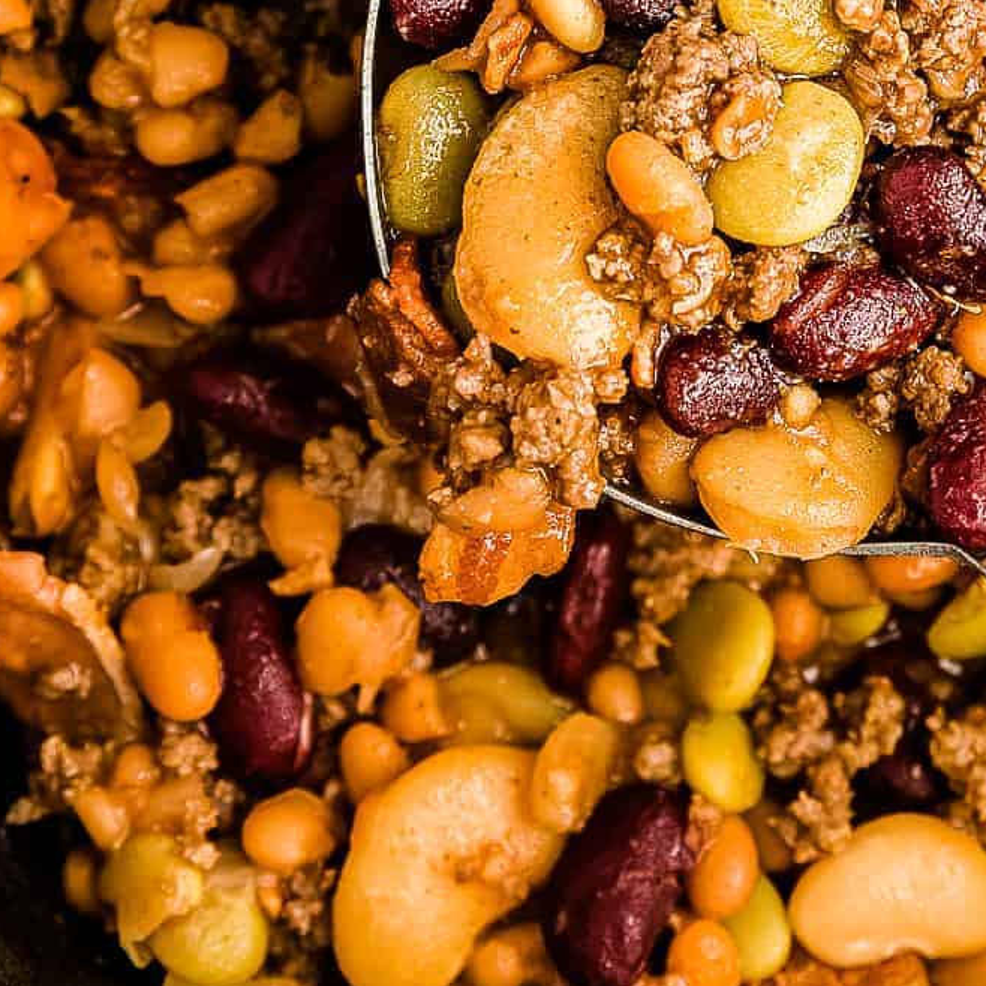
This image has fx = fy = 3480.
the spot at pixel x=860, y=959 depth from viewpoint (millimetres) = 289
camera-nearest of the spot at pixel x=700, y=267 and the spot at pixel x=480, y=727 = spot at pixel x=700, y=267
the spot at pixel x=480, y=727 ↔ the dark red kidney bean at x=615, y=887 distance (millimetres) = 21
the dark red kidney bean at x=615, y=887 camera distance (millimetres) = 282
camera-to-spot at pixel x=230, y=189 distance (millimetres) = 296
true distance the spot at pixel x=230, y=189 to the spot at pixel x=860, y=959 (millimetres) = 83
